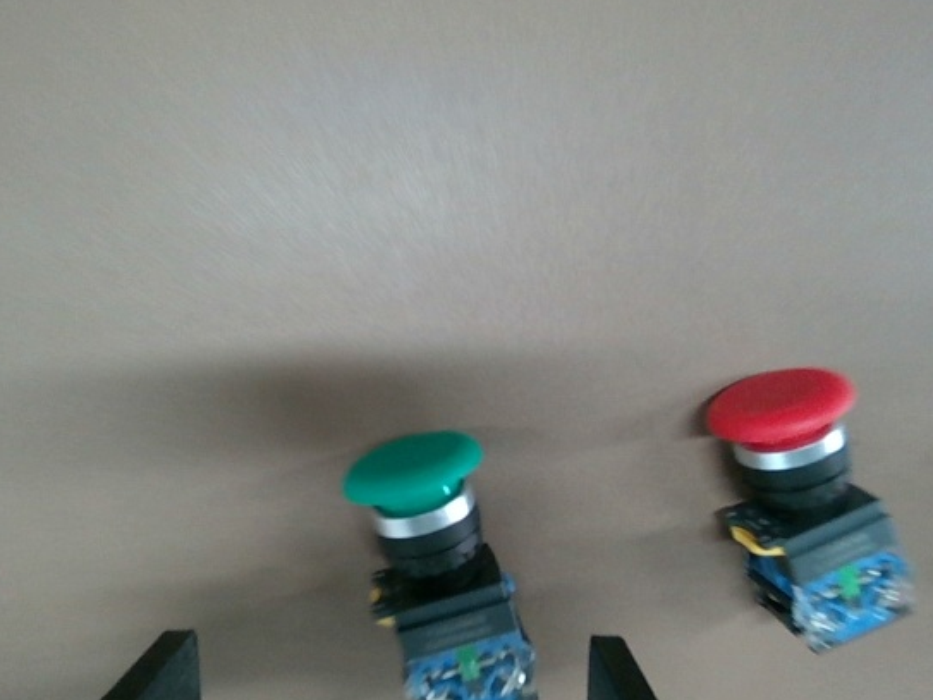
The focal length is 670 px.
Q1. Operator question: how far should I jog the arm left/right and up/down to center on the green button at (437, 571), in centimeters?
A1. Right: 0.9 centimeters / up: 1.4 centimeters

Q2. Is the separation between the red button at (799, 504) and the tool tip below 7 centimeters? Write 1 for yes and 0 for no.
A2. 0

Q3. How far away does the green button at (437, 571) sit from the point where this was shot, in centimeters?
A3. Around 18.1 centimeters

